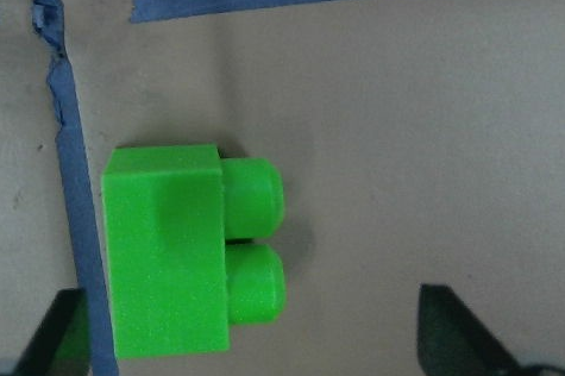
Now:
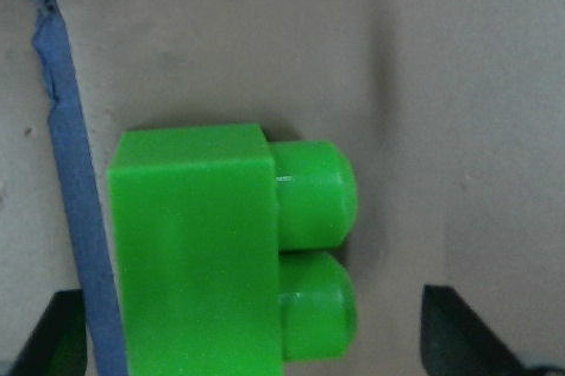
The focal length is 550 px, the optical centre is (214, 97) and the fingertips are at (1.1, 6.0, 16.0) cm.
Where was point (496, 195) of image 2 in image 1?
[397, 202]
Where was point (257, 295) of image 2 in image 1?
[210, 274]
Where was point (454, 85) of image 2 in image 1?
[363, 118]
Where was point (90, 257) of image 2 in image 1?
[85, 247]
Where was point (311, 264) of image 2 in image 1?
[251, 251]
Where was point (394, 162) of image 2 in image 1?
[318, 175]
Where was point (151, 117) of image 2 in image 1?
[134, 138]
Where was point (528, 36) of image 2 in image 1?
[416, 83]
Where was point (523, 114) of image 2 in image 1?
[415, 142]
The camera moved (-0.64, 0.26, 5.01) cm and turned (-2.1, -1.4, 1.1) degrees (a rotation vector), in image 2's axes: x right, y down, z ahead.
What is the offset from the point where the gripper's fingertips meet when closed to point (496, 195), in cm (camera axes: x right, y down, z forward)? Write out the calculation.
In image 1: (397, 202)
Lens distortion: small
With the camera's turn undone = (397, 202) rotated by (2.1, 1.4, -1.1) degrees = (413, 178)
Parallax in x = 413 - 496 = -83 px
Pixels from centre = 413 - 214 = 199 px
Depth = (focal length * move right - pixels from centre * move ahead) / parallax = (550 * (-0.64) - 199 * 5.01) / (-83) = (-352 - 996.99) / (-83) = -1348.99 / (-83) = 16.3 cm
Right of the camera = (x - centre x) * depth / focal length = (496 - 214) * 16.3 / 550 = 8.4 cm
Down from the camera = (y - centre y) * depth / focal length = (195 - 97) * 16.3 / 550 = 2.9 cm
Offset = (right, down, depth) - fingertips = (8.4, 2.9, 16.3) - (1.1, 6.0, 16.0) = (7.3, -3.1, 0.3) cm
If I closed now, would that point be between the fingertips? no
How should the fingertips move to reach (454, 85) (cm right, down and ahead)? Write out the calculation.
In image 1: (363, 118)
Lens distortion: small
With the camera's turn undone = (363, 118) rotated by (2.1, 1.4, -1.1) degrees = (378, 95)
Parallax in x = 378 - 454 = -76 px
Pixels from centre = 378 - 214 = 164 px
Depth = (focal length * move right - pixels from centre * move ahead) / parallax = (550 * (-0.64) - 164 * 5.01) / (-76) = (-352 - 821.64) / (-76) = -1173.64 / (-76) = 15.4 cm
Right of the camera = (x - centre x) * depth / focal length = (454 - 214) * 15.4 / 550 = 6.7 cm
Down from the camera = (y - centre y) * depth / focal length = (85 - 97) * 15.4 / 550 = -0.3 cm
Offset = (right, down, depth) - fingertips = (6.7, -0.3, 15.4) - (1.1, 6.0, 16.0) = (5.6, -6.3, -0.6) cm
If I closed now, would that point be between the fingertips? no
